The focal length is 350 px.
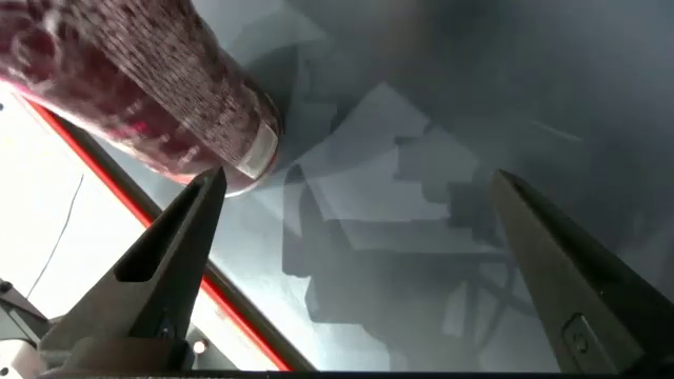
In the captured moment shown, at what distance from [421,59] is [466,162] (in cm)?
7.1

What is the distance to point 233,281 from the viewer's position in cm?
19.4

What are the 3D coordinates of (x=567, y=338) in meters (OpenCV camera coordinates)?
(0.056, 0.036, 0.083)

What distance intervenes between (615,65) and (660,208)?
89 mm

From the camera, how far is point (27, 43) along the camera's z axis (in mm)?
76

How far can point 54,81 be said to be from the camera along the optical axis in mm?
86

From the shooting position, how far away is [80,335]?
2.53 inches

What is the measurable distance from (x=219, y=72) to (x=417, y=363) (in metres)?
0.17

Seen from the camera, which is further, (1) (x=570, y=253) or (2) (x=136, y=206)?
(2) (x=136, y=206)

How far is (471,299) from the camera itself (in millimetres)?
185

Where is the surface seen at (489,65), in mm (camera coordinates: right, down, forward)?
(96, -76, 212)

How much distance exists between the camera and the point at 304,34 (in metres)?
0.23

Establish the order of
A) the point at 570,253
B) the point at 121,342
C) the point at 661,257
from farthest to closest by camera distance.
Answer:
the point at 661,257
the point at 570,253
the point at 121,342

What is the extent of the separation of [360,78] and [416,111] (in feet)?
0.13

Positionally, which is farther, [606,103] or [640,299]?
[606,103]

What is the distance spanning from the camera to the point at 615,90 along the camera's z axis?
0.670 feet

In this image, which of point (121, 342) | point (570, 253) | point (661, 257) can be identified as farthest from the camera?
point (661, 257)

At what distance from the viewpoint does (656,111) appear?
20.0 cm

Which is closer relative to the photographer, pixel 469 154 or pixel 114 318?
pixel 114 318

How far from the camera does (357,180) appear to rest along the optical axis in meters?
0.20

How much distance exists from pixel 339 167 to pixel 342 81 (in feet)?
0.18

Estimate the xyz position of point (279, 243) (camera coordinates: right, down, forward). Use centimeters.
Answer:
(-3.1, 3.1, 19.7)

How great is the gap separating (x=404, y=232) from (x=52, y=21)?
16.8 cm
